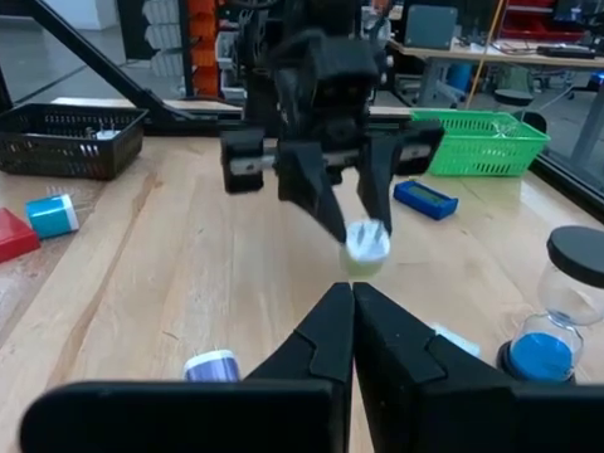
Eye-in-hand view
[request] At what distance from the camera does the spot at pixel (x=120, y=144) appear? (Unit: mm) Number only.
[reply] 449
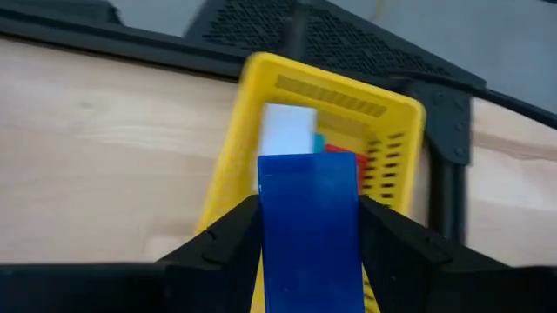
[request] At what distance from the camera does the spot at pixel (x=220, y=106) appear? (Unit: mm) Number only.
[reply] 222
